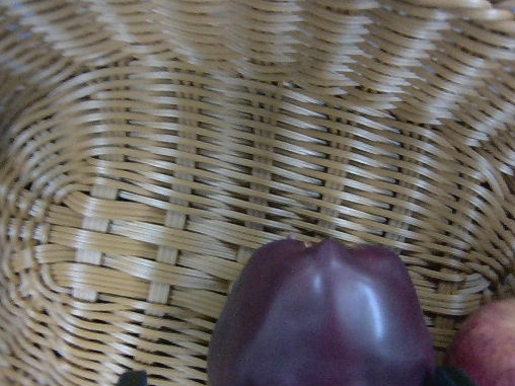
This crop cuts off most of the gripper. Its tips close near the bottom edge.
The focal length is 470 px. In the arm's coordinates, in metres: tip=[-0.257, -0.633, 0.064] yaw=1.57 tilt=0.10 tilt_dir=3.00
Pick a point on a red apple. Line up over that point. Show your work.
Red apple: pixel (513, 346)
Going straight down, the gripper lands at: (288, 379)
Error right in the picture ≈ 0.082 m
Error up in the picture ≈ 0.006 m
Picture right, in the arm's axes = (cos(yaw), sin(yaw)) = (cos(1.57), sin(1.57)) = (0.001, 1.000)
Picture up, in the arm's axes = (-sin(yaw), cos(yaw)) = (-1.000, 0.001)
Move = error right × picture right + error up × picture up = 0.082 × (0.001, 1.000) + 0.006 × (-1.000, 0.001) = (-0.006, 0.082) m
Target = tip + move = (-0.257, -0.633) + (-0.006, 0.082) = (-0.263, -0.551) m
Length of the move = √((-0.006)² + 0.082²) = 0.082 m
Lined up to begin with (within 0.02 m)? 0.082 ≥ 0.02, so no
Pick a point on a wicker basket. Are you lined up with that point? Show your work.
Wicker basket: pixel (137, 126)
Going straight down, the gripper lands at: (288, 379)
Error right in the picture ≈ -0.060 m
Error up in the picture ≈ 0.094 m
Picture right, in the arm's axes = (cos(yaw), sin(yaw)) = (cos(1.57), sin(1.57)) = (0.001, 1.000)
Picture up, in the arm's axes = (-sin(yaw), cos(yaw)) = (-1.000, 0.001)
Move = error right × picture right + error up × picture up = -0.060 × (0.001, 1.000) + 0.094 × (-1.000, 0.001) = (-0.094, -0.060) m
Target = tip + move = (-0.257, -0.633) + (-0.094, -0.060) = (-0.351, -0.693) m
Length of the move = √((-0.094)² + (-0.060)²) = 0.112 m
Lined up (within 0.02 m)? 0.112 ≥ 0.02, so no
